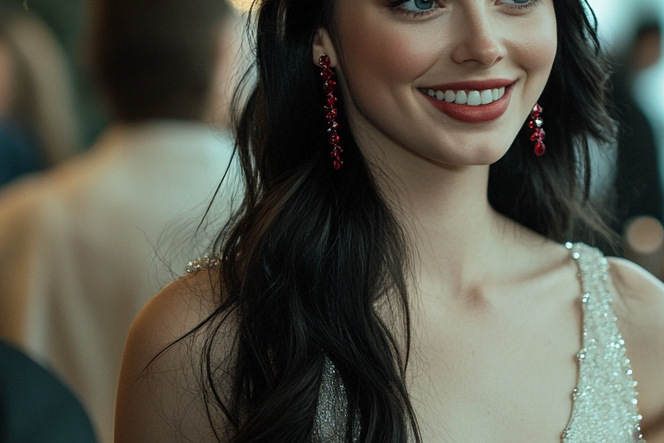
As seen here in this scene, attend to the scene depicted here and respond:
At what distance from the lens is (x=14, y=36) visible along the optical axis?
5.42 metres

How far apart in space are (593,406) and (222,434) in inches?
21.3

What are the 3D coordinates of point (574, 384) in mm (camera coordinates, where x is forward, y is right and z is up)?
(1874, 361, -243)

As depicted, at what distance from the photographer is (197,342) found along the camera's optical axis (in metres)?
1.81

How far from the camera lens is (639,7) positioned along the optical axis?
8394mm

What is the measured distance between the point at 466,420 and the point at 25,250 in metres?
1.37

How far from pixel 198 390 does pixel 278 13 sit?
1.84ft

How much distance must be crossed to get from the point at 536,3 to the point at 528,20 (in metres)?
0.04

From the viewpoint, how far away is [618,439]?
1.85 m

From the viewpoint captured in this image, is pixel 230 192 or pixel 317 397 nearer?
pixel 317 397

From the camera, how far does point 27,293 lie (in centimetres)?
282

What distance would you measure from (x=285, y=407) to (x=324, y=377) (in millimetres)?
81

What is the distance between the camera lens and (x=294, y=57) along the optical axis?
6.24 ft

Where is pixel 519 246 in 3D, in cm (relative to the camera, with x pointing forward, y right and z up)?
(199, 30, -4)

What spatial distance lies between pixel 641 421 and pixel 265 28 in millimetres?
813

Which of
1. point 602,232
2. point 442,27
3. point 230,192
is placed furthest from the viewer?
point 230,192

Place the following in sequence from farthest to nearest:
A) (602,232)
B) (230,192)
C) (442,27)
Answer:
(230,192)
(602,232)
(442,27)

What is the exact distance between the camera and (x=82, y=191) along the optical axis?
2811 mm

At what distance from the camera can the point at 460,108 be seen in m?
1.73

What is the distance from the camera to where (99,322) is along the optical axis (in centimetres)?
280

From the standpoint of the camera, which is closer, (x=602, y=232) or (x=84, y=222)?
(x=602, y=232)

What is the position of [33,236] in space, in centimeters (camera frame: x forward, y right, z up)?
(282, -64, -3)

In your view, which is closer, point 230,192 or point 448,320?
point 448,320
